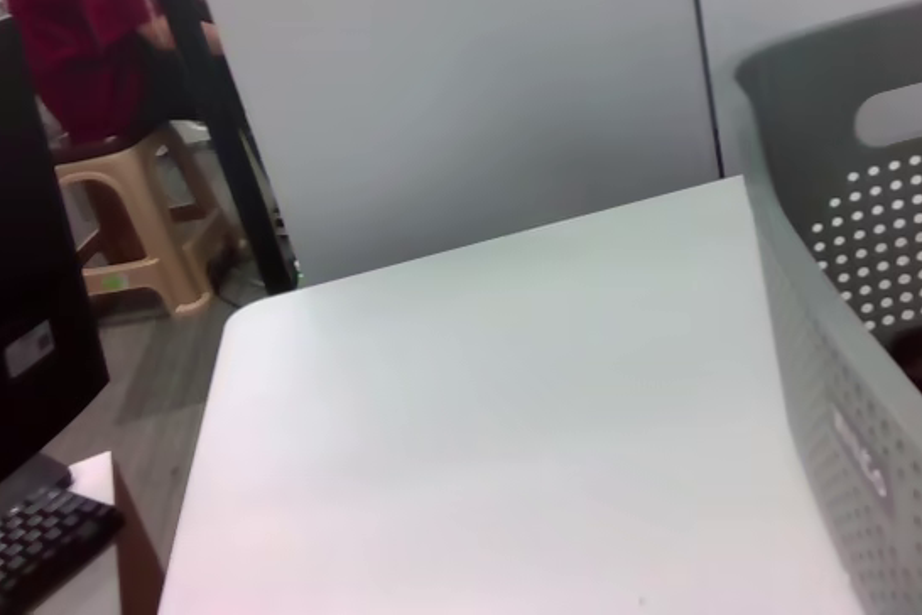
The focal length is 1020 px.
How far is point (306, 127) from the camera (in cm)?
83.9
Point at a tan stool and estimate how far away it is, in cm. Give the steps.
Position in the image: (173, 267)
Edges: (129, 137), (176, 315)
Size in pixels = √((176 − 129)² + (315 − 137)²) = 184 px
Real size ≈ 43.2 cm
Distance from the camera = focal length × real size / size in pixels = 1020 × 43.2 / 184 = 239.5 cm
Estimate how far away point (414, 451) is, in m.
0.57
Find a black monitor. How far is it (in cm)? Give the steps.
Position in the image: (19, 357)
Edges: (21, 43), (21, 465)
Size in pixels = 465 − 43 = 422 px
Real size ≈ 34.8 cm
Distance from the camera = focal length × real size / size in pixels = 1020 × 34.8 / 422 = 84.1 cm
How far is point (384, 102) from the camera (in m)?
0.84
